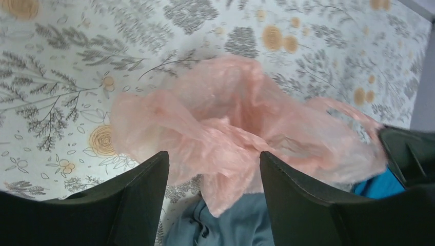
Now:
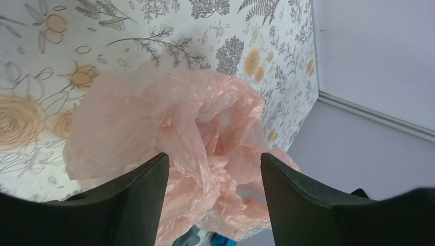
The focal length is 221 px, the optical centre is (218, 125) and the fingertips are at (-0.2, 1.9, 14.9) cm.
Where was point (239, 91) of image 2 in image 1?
[235, 64]
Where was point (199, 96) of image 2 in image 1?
[206, 83]
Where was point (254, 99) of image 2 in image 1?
[250, 64]
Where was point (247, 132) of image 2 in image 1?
[258, 94]
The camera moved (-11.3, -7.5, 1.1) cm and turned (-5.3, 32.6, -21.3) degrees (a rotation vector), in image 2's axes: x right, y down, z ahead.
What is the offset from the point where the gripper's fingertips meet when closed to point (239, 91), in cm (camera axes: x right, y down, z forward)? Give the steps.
In image 1: (235, 64)
Lens distortion: small
Without the rotation = (235, 64) rotated by (5.3, -32.6, 21.3) degrees = (131, 20)
Shift in x = 131 - 239 = -108 px
Pixels from centre = 131 - 218 = -87 px
Depth = (focal length * move right - pixels from centre * move ahead) / shift = (221 * (-11.3) - (-87) * 1.1) / (-108) = (-2497.3 - (-95.7)) / (-108) = -2401.6 / (-108) = 22.2 cm
Right of the camera = (x - centre x) * depth / focal length = (239 - 218) * 22.2 / 221 = 2.1 cm
Down from the camera = (y - centre y) * depth / focal length = (91 - 125) * 22.2 / 221 = -3.4 cm
Offset = (right, down, depth) - fingertips = (2.1, -3.4, 22.2) - (-0.2, 1.9, 14.9) = (2.3, -5.3, 7.3) cm
Is that point where the fingertips would close? no
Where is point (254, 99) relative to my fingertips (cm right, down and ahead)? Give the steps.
In image 1: (250, 64)
Lens distortion: small
Without the rotation = (250, 64) rotated by (5.3, -32.6, 21.3) degrees = (148, 30)
Shift in x = 148 - 254 = -106 px
Pixels from centre = 148 - 218 = -70 px
Depth = (focal length * move right - pixels from centre * move ahead) / shift = (221 * (-11.3) - (-70) * 1.1) / (-106) = (-2497.3 - (-77)) / (-106) = -2420.3 / (-106) = 22.8 cm
Right of the camera = (x - centre x) * depth / focal length = (254 - 218) * 22.8 / 221 = 3.7 cm
Down from the camera = (y - centre y) * depth / focal length = (99 - 125) * 22.8 / 221 = -2.7 cm
Offset = (right, down, depth) - fingertips = (3.7, -2.7, 22.8) - (-0.2, 1.9, 14.9) = (3.9, -4.6, 7.9) cm
Is that point where the fingertips would close? no
